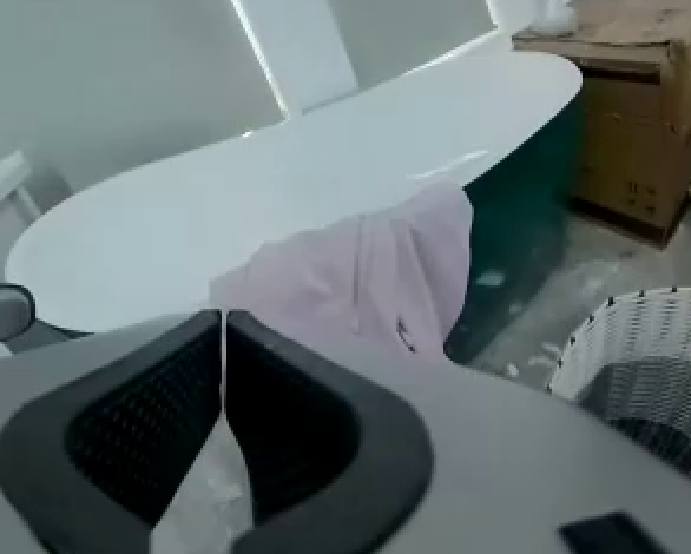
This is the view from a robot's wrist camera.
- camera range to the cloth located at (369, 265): 385 millimeters
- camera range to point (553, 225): 819 millimeters
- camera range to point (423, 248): 443 millimeters
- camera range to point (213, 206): 923 millimeters
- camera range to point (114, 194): 771 millimeters
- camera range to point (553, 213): 778 millimeters
